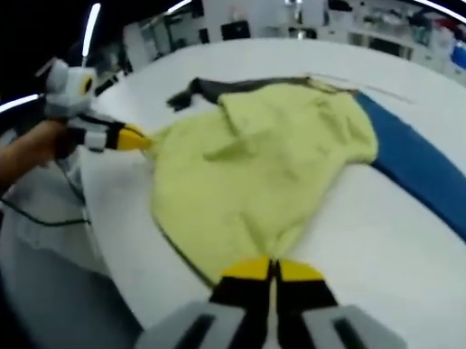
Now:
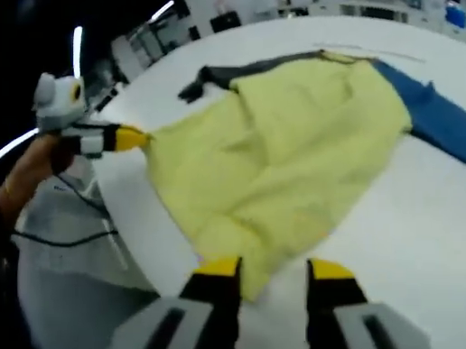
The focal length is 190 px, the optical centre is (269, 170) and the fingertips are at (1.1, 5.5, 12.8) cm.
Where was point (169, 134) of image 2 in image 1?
[158, 138]
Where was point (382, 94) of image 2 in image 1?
[356, 126]
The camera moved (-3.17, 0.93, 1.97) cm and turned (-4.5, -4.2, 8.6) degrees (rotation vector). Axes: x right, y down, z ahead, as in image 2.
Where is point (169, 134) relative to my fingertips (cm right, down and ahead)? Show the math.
Match in image 1: (158, 138)
Lens distortion: too large to triangulate
Depth ≈ 25.5 cm
Right of the camera ≈ -15.1 cm
Down from the camera ≈ -5.5 cm
Offset = (right, down, depth) - fingertips = (-15.1, -5.5, 25.5) - (1.1, 5.5, 12.8) = (-16.2, -11.0, 12.7) cm
Between the fingers? no
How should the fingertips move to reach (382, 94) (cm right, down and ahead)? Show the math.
Match in image 1: (356, 126)
Lens distortion: too large to triangulate
Depth ≈ 21.9 cm
Right of the camera ≈ 16.0 cm
Down from the camera ≈ -10.9 cm
Offset = (right, down, depth) - fingertips = (16.0, -10.9, 21.9) - (1.1, 5.5, 12.8) = (14.9, -16.4, 9.1) cm
Between the fingers? no
